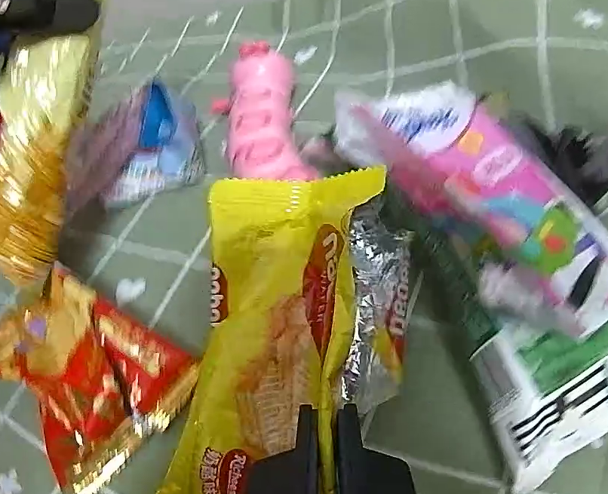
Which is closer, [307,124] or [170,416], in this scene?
[170,416]

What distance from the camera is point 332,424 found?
10.8cm

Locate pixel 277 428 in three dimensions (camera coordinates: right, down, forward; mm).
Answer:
(-7, 47, 114)

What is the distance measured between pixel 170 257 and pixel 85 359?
0.205 ft

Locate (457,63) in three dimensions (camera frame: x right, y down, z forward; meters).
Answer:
(0.075, -0.094, 0.213)

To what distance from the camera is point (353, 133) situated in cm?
16.4

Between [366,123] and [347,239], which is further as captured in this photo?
[366,123]

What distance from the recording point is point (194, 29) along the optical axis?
1.150 ft

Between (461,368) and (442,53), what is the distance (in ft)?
0.53

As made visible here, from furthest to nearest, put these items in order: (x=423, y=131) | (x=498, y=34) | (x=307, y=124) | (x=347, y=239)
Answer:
1. (x=307, y=124)
2. (x=498, y=34)
3. (x=423, y=131)
4. (x=347, y=239)

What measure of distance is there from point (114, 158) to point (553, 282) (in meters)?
0.20

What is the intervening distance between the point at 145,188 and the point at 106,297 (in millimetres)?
64

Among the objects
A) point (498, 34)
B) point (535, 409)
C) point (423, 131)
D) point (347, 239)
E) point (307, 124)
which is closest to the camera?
point (535, 409)

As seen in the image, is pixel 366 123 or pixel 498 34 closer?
pixel 366 123

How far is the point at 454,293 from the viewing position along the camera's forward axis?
0.443ft

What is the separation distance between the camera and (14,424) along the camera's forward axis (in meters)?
0.16

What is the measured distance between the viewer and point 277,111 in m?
0.22

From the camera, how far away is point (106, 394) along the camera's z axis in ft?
0.48

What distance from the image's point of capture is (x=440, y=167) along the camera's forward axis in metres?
0.15

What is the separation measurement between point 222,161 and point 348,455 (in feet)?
0.58

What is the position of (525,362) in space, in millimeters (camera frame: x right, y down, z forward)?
(60, 30, 113)

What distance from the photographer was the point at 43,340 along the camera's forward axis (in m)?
0.16

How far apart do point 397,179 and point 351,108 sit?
3.7 centimetres
